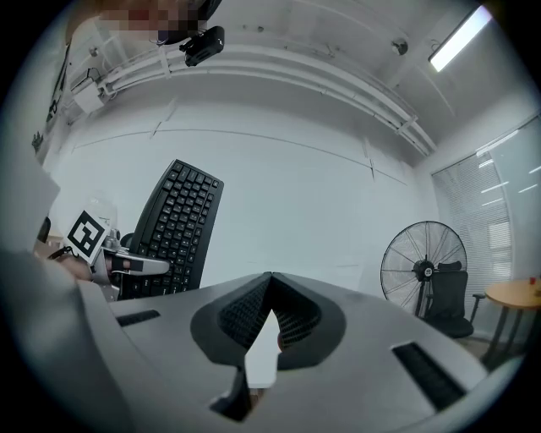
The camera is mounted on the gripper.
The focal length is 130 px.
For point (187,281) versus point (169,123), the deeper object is point (169,123).
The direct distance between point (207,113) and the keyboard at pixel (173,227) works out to 1.46 m.
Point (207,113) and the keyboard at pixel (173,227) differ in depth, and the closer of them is the keyboard at pixel (173,227).
